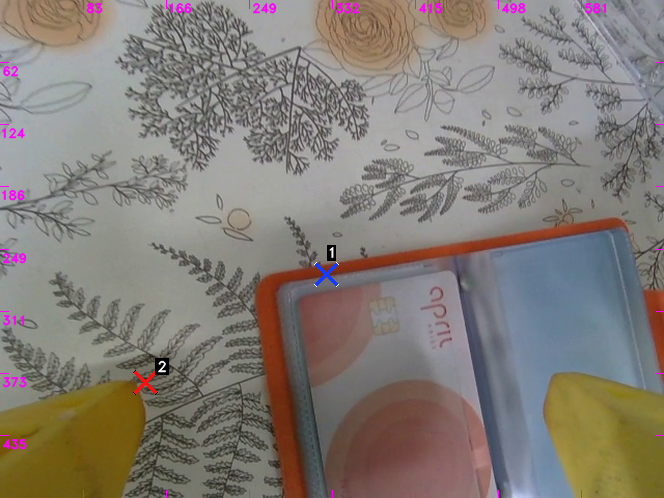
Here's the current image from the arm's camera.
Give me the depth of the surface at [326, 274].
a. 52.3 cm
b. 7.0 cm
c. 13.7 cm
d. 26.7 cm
c
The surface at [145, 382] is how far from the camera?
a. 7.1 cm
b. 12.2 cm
b
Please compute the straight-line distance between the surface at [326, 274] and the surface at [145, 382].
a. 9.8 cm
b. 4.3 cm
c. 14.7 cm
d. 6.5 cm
d
